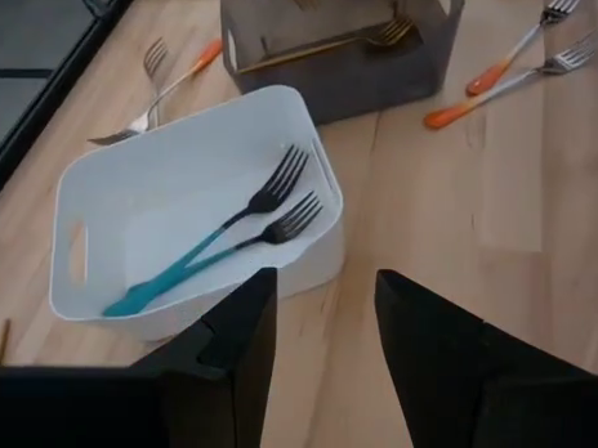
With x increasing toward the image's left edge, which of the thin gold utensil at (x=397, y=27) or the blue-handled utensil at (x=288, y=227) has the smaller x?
the thin gold utensil
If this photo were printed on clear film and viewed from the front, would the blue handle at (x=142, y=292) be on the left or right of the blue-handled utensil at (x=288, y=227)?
left
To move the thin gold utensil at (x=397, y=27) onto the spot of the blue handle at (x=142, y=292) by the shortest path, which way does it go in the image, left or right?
left
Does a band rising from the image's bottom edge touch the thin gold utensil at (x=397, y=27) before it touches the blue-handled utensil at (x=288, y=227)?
no
